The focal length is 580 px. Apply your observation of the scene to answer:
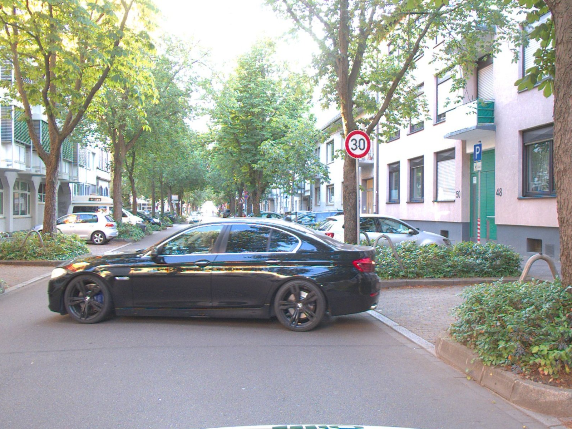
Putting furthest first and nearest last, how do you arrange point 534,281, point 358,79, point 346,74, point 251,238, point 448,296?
point 358,79, point 346,74, point 448,296, point 251,238, point 534,281

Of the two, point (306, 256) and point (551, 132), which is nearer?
point (306, 256)

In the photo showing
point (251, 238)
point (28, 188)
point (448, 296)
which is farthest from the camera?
point (28, 188)

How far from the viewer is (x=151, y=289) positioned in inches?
310

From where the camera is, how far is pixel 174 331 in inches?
291

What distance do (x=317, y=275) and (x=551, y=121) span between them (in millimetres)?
10870

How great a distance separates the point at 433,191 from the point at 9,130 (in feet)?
65.7

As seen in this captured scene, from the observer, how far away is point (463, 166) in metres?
21.1

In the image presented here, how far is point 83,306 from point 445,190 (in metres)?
17.8

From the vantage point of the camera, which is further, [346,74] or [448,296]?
[346,74]

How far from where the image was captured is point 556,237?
15454mm

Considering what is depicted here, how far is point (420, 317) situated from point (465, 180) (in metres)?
13.6

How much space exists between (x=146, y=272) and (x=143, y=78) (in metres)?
14.0

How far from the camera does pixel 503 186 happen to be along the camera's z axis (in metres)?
18.1

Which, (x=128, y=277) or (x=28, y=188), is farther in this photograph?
(x=28, y=188)

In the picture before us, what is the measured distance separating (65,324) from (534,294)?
602 cm

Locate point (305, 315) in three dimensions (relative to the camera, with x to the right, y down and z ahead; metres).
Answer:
(0.26, 1.28, 7.70)

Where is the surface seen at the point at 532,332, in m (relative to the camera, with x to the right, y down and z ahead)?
(2.26, 1.03, 5.30)

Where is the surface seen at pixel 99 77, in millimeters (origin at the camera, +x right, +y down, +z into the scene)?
(-6532, -4560, 20167)

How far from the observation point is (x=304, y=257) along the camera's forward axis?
25.2ft

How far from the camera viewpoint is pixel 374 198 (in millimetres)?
32118

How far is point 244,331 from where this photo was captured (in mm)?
7537

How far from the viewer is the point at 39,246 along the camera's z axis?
57.6 feet
